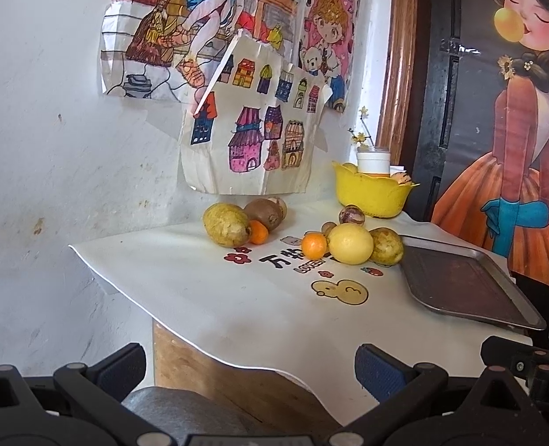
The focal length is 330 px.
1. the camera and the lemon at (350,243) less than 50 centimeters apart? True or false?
True.
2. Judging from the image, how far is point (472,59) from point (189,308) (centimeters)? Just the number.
110.6
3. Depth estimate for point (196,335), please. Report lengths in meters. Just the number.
0.225
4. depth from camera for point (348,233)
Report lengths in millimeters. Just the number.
408
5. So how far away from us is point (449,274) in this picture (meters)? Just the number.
0.452
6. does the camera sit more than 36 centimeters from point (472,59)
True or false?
True.
